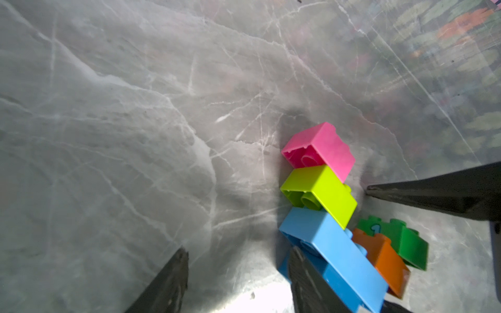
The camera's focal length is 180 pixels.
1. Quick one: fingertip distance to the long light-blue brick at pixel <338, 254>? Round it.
Approx. 5 cm
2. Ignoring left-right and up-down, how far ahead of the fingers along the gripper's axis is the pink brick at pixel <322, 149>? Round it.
Approx. 3 cm
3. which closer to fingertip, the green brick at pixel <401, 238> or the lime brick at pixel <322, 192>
The lime brick
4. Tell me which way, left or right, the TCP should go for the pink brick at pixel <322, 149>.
Right
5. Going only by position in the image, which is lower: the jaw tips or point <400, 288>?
Point <400, 288>
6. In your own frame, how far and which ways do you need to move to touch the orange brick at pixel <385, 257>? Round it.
9 cm to the right, then 1 cm down, then 1 cm forward
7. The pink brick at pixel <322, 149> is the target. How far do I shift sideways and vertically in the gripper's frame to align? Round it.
5 cm to the right, then 5 cm up
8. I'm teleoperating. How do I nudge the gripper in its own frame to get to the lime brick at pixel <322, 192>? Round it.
4 cm to the right, then 3 cm up, then 1 cm forward
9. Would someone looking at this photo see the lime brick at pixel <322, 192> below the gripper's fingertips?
No
